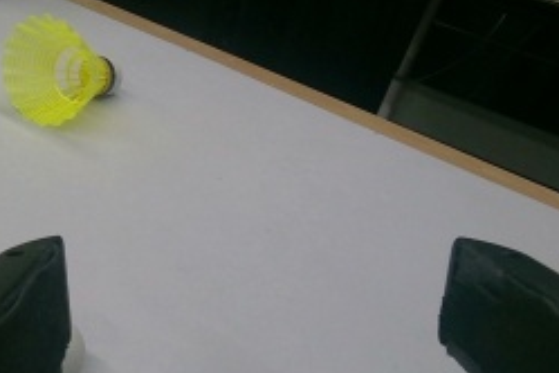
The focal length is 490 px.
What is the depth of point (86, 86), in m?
0.311
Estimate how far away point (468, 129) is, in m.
1.589
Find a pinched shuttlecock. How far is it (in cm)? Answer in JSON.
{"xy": [59, 75], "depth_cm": 31.2}
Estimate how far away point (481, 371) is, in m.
0.086
